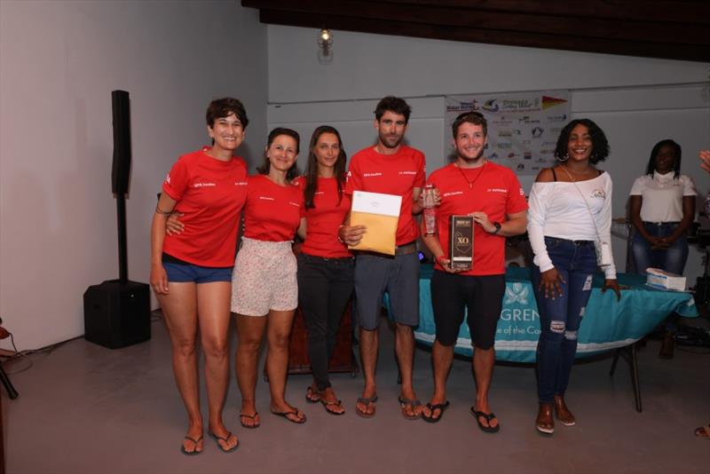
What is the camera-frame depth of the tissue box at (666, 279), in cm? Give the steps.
Edges: (645, 276), (686, 284)
True size across the line of sight: about 25.5 cm
Size in pixels = sqrt((686 - 645)^2 + (284 - 276)^2) = 42 px
Focal length: about 480 px
Distance from the camera = focal length * true size / size in pixels = 480 * 25.5 / 42 = 291.4 cm
